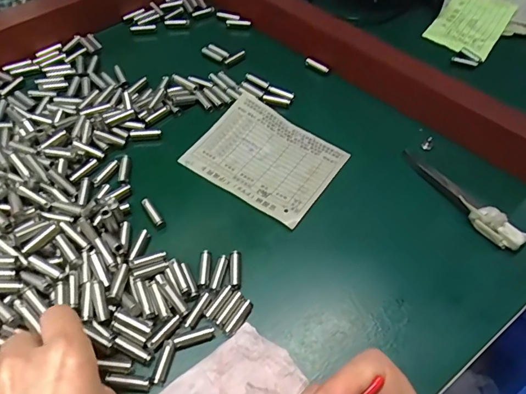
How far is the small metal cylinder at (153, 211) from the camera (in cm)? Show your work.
Opposite edges: (142, 199), (161, 226)
Actual size ~ 2.4 cm
Apparent size = sqrt((161 - 142)**2 + (226 - 199)**2) = 33 px
Focal length ~ 440 px
Distance = focal length * actual size / apparent size = 440 * 2.4 / 33 = 32.0 cm
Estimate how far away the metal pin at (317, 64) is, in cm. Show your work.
Opposite edges: (304, 60), (328, 72)
Actual size ~ 2.6 cm
Apparent size = sqrt((328 - 304)**2 + (72 - 60)**2) = 27 px
Distance = focal length * actual size / apparent size = 440 * 2.6 / 27 = 42.4 cm
